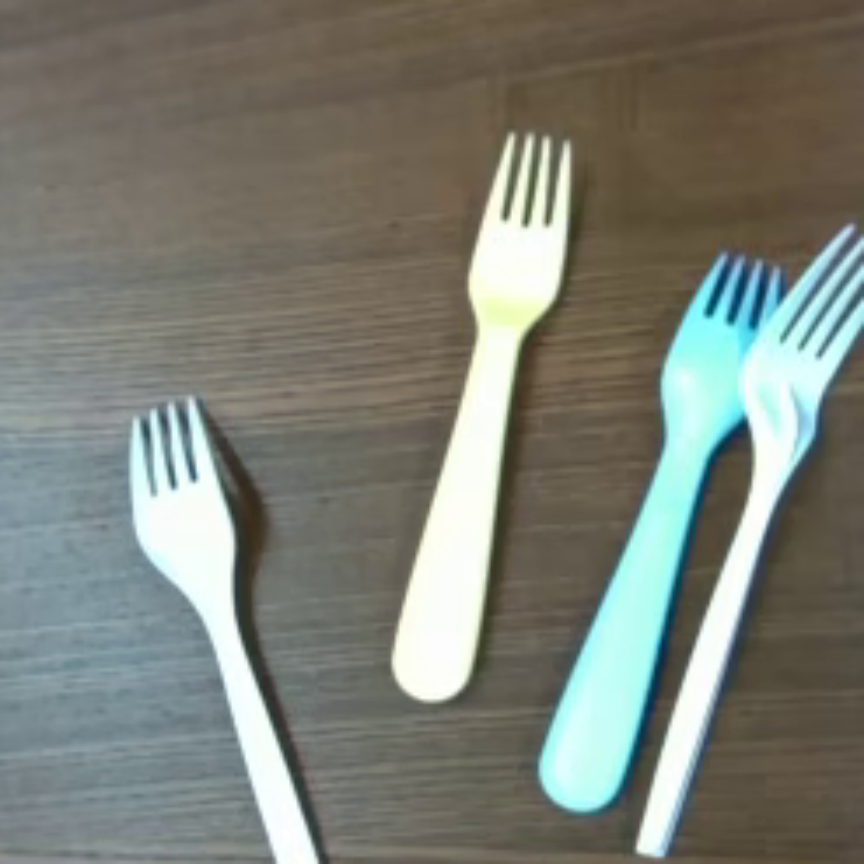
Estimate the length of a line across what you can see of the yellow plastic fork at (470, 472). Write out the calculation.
True size ≈ 16.5 cm
Edge pixels: (420, 696), (547, 137)
Size in the image = √((547 − 420)² + (696 − 137)²) = 573 px
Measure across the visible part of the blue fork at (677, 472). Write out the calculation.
True size ≈ 15.9 cm
Edge pixels: (571, 810), (745, 260)
Size in the image = √((745 − 571)² + (810 − 260)²) = 577 px
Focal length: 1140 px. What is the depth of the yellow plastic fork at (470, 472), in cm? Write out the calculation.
Distance from the camera = focal length × true size ÷ size in the image = 1140 × 16.5 ÷ 573 = 32.8 cm
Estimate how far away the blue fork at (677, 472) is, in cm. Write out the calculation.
Distance from the camera = focal length × true size ÷ size in the image = 1140 × 15.9 ÷ 577 = 31.4 cm
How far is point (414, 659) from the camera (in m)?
0.313
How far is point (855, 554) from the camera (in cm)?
30.2
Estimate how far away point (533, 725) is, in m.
0.311
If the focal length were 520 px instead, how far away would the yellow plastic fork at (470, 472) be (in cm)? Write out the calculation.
Distance from the camera = focal length × true size ÷ size in the image = 520 × 16.5 ÷ 573 = 15.0 cm
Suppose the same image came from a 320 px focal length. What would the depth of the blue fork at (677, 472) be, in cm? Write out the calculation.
Distance from the camera = focal length × true size ÷ size in the image = 320 × 15.9 ÷ 577 = 8.8 cm
